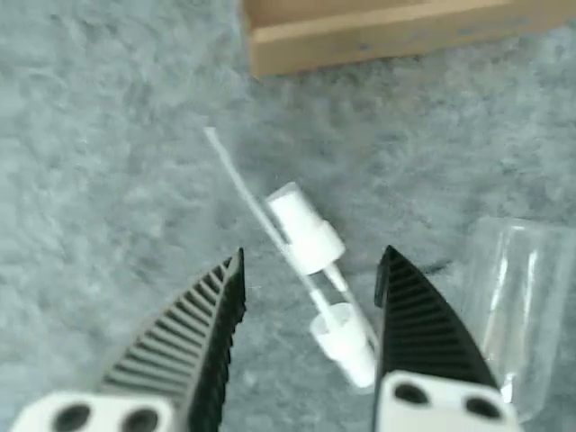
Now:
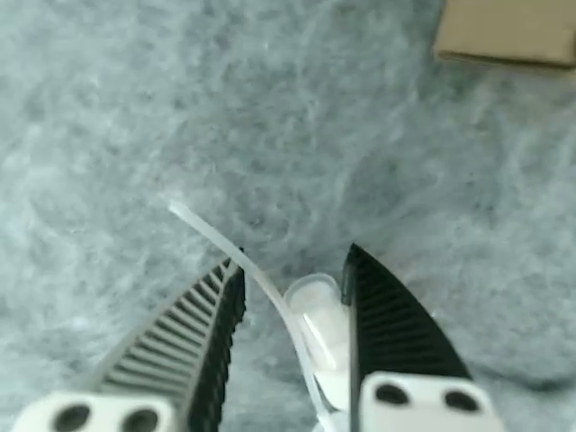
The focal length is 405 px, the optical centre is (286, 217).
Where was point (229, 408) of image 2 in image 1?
hidden
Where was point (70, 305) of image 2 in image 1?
[83, 300]
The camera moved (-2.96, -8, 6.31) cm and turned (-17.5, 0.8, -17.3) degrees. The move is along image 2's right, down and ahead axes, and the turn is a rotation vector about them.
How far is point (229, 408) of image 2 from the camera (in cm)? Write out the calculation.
Match in image 1: hidden, so can't triangulate
Estimated depth ≈ 14.7 cm
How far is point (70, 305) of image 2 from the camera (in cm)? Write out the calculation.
Match in image 1: (83, 300)
Lens distortion: small
Without the rotation = (83, 300) rotated by (17.5, -0.8, 17.3) degrees = (77, 111)
Disparity in y = 111 - 305 = -194 px
Pixels from centre = 111 - 217 = -106 px
Depth = (focal length * move down - pixels from centre * move ahead) / disparity = (405 * (-8) - (-106) * 6.31) / (-194) = (-3240 - (-668.86)) / (-194) = -2571.14 / (-194) = 13.3 cm
